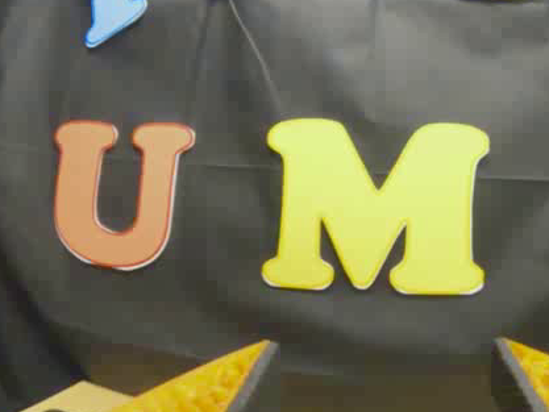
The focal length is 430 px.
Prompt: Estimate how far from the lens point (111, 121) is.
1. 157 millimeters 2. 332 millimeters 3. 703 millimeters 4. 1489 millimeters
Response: 3. 703 millimeters

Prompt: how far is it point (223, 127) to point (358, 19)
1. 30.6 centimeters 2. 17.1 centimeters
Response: 1. 30.6 centimeters

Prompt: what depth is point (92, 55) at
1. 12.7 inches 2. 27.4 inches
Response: 2. 27.4 inches

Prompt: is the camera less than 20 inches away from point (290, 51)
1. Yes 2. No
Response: 2. No

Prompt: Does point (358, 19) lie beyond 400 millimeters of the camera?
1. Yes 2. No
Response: 1. Yes

